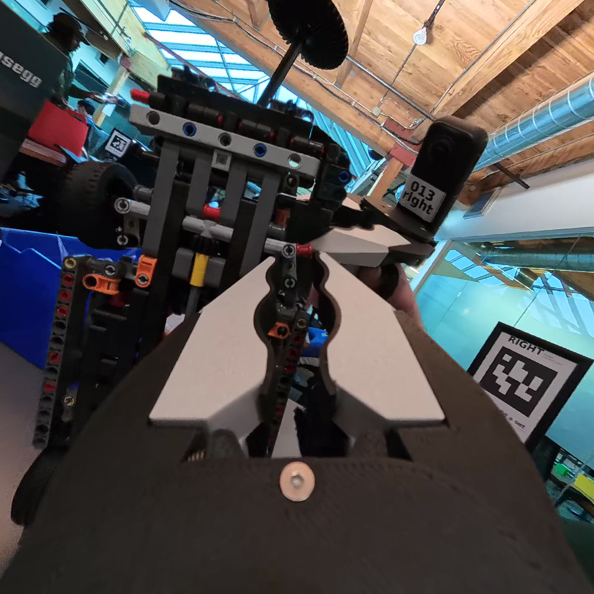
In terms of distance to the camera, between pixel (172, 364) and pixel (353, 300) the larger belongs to pixel (353, 300).
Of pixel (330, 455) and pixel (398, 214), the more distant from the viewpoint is pixel (398, 214).
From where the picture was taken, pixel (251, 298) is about 100 millimeters away.
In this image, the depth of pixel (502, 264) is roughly 3954 millimeters.
